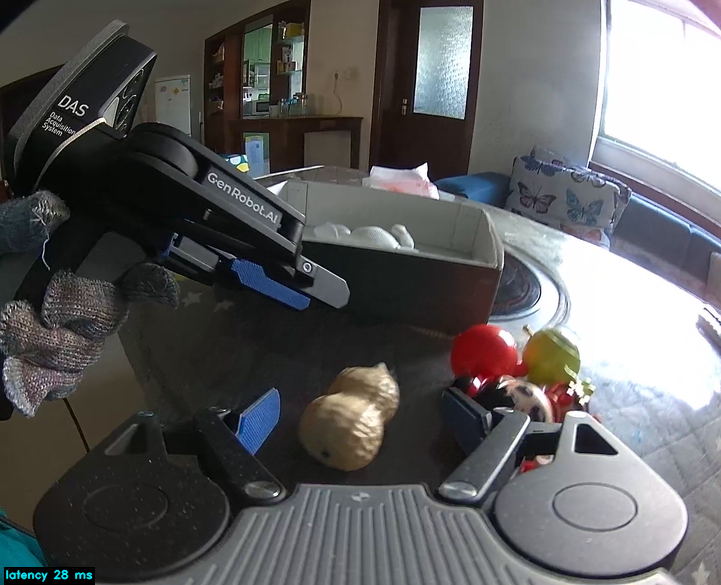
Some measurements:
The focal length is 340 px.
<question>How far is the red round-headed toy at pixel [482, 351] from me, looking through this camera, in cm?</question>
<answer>approximately 20.9 cm</answer>
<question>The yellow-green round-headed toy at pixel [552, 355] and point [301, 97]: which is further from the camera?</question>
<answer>point [301, 97]</answer>
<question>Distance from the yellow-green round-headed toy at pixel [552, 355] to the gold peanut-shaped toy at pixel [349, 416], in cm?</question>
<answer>approximately 14.5 cm</answer>
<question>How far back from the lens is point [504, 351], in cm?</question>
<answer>approximately 20.7 cm</answer>
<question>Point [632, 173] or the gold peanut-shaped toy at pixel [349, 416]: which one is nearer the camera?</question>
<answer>the gold peanut-shaped toy at pixel [349, 416]</answer>
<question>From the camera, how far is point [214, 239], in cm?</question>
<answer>approximately 13.1 cm</answer>
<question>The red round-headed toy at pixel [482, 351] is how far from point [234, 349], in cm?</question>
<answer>approximately 18.8 cm</answer>
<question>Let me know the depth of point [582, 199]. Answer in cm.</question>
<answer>approximately 130.9 cm</answer>
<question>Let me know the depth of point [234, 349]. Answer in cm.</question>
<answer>approximately 25.7 cm</answer>
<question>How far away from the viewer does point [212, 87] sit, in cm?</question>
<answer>approximately 348.6 cm</answer>
